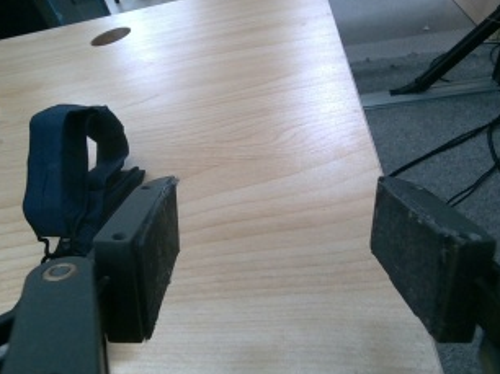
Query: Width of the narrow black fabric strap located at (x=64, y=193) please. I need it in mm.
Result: 39 mm
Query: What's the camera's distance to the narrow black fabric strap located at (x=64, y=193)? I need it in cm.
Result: 15.6 cm
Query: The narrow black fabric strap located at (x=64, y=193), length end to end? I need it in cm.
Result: 6.6 cm
